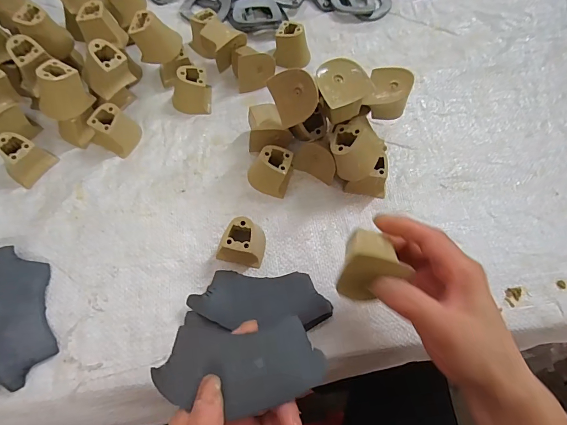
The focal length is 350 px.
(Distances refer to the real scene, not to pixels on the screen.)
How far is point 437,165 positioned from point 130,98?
359 mm

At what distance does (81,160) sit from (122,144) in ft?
0.162

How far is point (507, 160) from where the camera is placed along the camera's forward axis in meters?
0.408

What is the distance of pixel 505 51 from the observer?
485mm

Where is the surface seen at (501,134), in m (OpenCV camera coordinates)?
(0.254, -0.089, 0.428)

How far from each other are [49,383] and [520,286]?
1.431ft

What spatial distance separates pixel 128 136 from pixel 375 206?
10.82 inches

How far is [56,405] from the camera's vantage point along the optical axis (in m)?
0.271

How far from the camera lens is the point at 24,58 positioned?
347mm

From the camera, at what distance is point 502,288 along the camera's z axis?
0.340 m

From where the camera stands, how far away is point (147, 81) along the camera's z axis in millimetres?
431

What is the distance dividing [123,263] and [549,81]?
0.551 metres

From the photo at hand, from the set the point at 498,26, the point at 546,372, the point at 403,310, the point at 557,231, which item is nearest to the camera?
the point at 403,310

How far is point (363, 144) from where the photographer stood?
32.9 cm

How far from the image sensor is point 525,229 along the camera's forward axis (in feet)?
1.215

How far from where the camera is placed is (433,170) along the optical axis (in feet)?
1.301

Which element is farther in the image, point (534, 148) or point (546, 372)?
point (546, 372)

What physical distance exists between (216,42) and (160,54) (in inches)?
2.46

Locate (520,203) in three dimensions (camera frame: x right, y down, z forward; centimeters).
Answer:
(25.3, -0.7, 38.4)

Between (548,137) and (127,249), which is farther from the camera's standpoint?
(548,137)

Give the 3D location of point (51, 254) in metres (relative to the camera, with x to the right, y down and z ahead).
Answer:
(-0.222, 0.042, 0.323)

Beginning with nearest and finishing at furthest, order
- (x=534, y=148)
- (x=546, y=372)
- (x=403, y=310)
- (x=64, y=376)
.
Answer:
1. (x=403, y=310)
2. (x=64, y=376)
3. (x=534, y=148)
4. (x=546, y=372)

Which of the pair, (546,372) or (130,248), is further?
(546,372)
